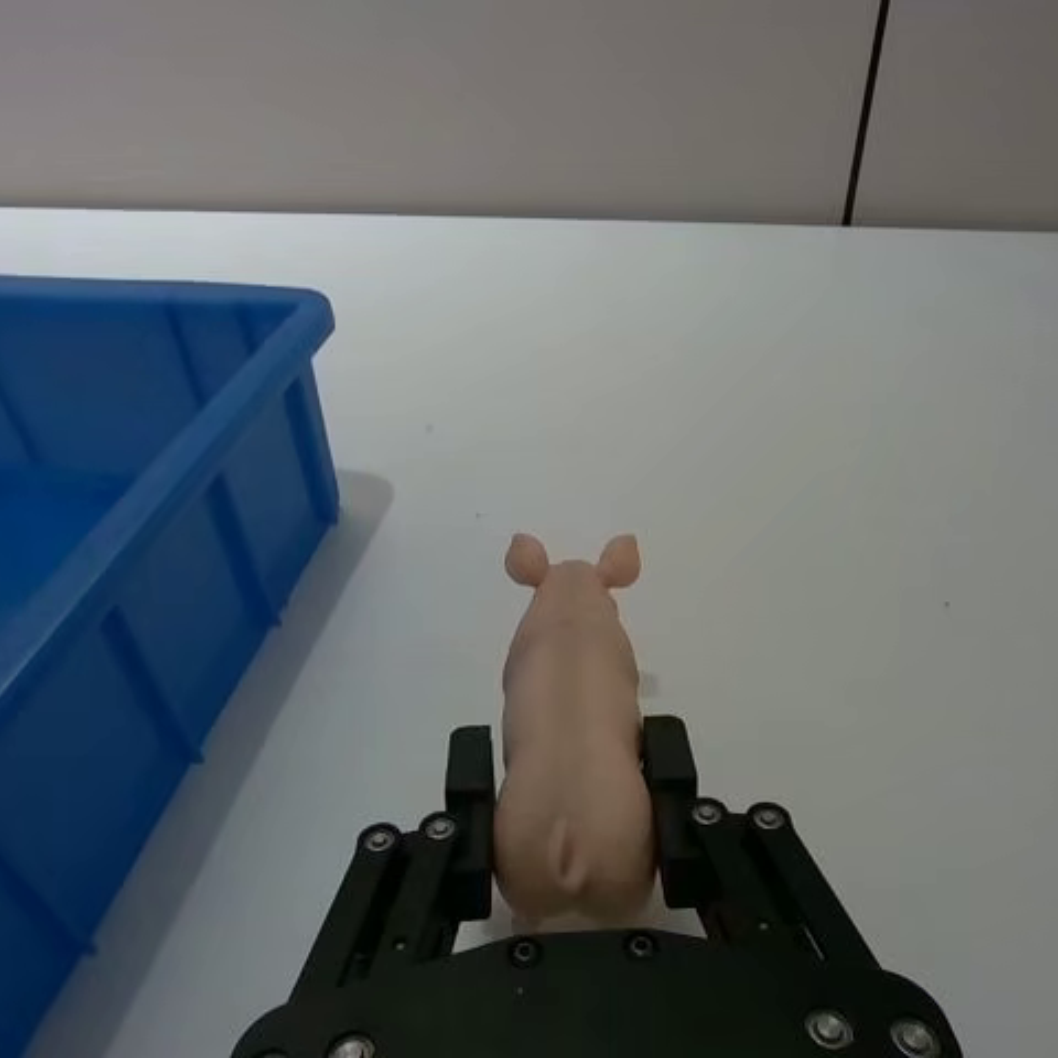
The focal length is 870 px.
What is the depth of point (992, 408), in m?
0.322
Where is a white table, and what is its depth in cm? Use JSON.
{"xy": [944, 439], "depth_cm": 30.8}
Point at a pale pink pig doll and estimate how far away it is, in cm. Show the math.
Position in the image: (569, 702)
Opposite edges: (501, 731), (638, 731)
Size in pixels = 638 - 501 = 137 px
Physical size ≈ 2.6 cm
Depth = focal length * physical size / size in pixels = 870 * 2.6 / 137 = 16.5 cm
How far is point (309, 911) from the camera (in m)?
0.180
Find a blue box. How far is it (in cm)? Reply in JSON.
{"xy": [87, 298], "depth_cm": 26.5}
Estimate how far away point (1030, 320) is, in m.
0.373
